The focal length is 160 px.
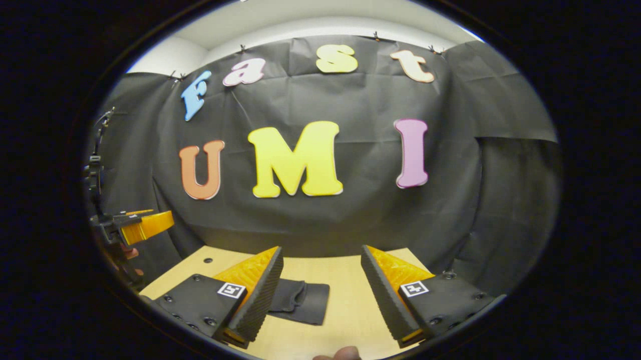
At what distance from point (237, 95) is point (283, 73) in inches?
9.35

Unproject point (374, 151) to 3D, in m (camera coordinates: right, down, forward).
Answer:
(0.193, -0.136, 0.550)

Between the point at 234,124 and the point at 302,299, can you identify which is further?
the point at 234,124

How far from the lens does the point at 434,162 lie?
0.542 metres

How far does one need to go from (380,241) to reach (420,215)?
214mm

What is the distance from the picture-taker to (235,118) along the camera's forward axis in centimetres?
56.9

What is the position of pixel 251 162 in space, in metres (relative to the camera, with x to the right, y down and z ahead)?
(-0.278, -0.099, 0.589)

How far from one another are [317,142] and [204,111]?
2.007 feet

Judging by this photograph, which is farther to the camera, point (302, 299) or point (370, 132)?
point (370, 132)

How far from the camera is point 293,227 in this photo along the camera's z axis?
1.973ft

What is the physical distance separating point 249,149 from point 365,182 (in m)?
0.473

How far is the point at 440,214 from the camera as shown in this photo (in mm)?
568

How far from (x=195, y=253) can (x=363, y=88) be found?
1.250m

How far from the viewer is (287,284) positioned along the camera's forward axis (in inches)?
17.57

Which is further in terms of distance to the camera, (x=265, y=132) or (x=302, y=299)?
(x=265, y=132)

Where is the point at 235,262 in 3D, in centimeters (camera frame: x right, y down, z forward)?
(-40.4, 41.6, 58.6)

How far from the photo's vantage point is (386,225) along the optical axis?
1.950 feet

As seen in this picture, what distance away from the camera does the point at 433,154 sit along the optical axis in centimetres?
53.7

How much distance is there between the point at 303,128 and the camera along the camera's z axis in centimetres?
56.0

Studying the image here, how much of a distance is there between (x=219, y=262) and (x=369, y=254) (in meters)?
0.778

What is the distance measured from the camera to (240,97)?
0.553 m
